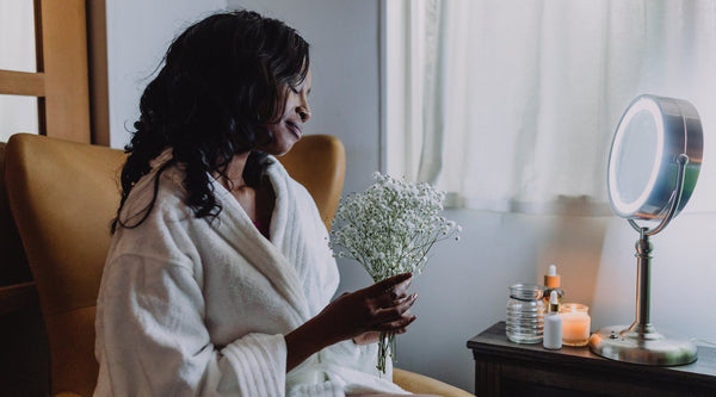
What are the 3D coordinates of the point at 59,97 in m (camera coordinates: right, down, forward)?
(-0.74, -0.25, 1.52)

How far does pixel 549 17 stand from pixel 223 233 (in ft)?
3.43

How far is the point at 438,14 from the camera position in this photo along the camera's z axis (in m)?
1.70

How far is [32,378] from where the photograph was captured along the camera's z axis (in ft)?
4.88

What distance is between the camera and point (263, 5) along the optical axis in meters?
2.00

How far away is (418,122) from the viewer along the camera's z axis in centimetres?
177

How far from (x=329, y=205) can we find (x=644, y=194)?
2.46ft

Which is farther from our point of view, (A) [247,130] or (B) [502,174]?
(B) [502,174]

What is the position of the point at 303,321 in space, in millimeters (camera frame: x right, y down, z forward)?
(-89, 201, 999)

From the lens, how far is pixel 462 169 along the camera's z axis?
1692mm

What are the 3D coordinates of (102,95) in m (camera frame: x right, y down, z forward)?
(-0.67, -0.27, 1.59)

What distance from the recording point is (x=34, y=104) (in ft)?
4.84

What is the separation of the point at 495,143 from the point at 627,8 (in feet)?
1.47

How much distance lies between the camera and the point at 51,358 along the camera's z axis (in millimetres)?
1202

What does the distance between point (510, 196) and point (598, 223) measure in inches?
9.1

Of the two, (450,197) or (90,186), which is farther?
(450,197)

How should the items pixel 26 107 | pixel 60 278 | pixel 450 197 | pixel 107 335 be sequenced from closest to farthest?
pixel 107 335 → pixel 60 278 → pixel 26 107 → pixel 450 197

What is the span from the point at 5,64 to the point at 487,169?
1.22 metres

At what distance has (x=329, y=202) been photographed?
1600mm

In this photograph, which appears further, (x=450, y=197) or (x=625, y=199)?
(x=450, y=197)

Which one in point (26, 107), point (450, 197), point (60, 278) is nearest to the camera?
point (60, 278)

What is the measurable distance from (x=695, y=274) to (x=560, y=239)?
0.31m

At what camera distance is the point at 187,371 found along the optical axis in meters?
0.86
